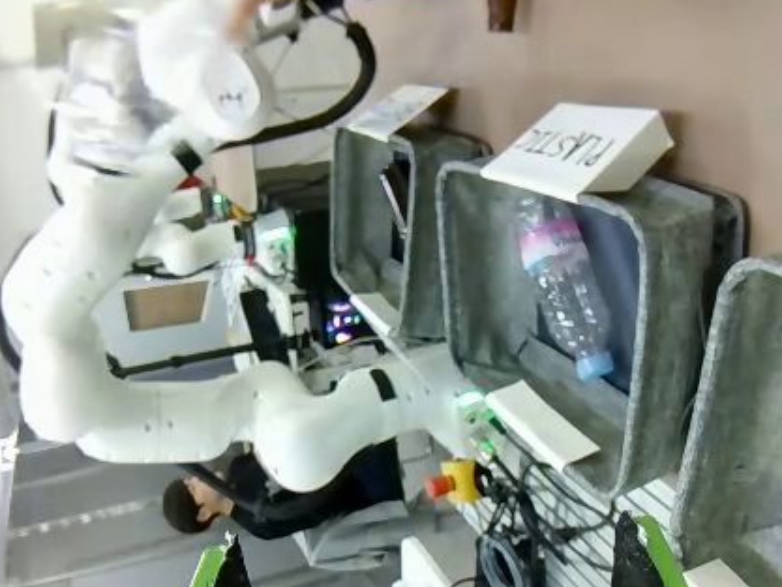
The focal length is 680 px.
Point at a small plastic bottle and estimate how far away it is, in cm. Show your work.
Pixel: (556, 257)
Opposite edges: (538, 296), (593, 276)
Size in the image = √((593 - 538)² + (296 - 276)²) = 59 px
Actual size ≈ 5.3 cm
Distance = focal length · actual size / size in the image = 680 · 5.3 / 59 = 61.1 cm
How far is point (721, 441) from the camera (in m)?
0.401
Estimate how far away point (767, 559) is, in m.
0.420
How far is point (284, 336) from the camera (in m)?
2.158
